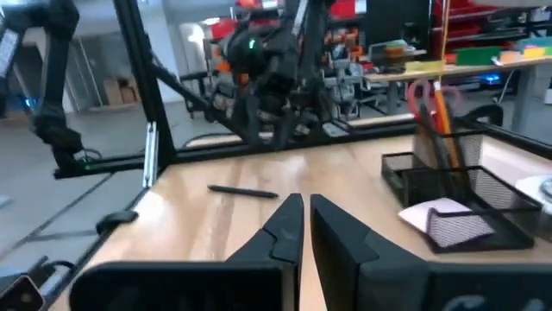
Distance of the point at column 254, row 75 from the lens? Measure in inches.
18.7

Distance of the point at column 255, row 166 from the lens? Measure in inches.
23.6

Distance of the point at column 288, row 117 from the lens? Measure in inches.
17.9

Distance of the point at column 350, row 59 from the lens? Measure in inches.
82.6

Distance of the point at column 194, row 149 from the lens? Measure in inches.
27.5

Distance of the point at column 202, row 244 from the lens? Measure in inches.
14.7

